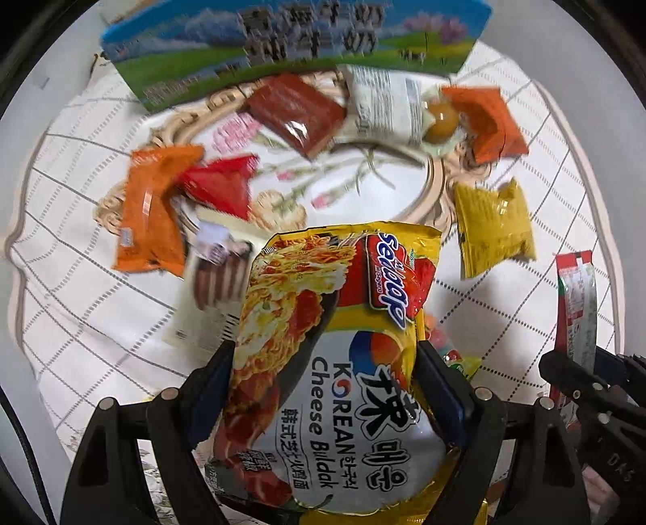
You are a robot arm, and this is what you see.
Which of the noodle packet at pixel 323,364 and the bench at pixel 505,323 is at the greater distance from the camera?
The bench is farther.
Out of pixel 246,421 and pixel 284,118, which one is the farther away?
Pixel 284,118 lies farther out.
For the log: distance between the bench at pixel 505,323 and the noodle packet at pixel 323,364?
roughly 19.6 centimetres
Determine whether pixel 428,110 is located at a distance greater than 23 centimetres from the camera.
nope
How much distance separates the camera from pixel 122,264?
Around 16.4 centimetres.
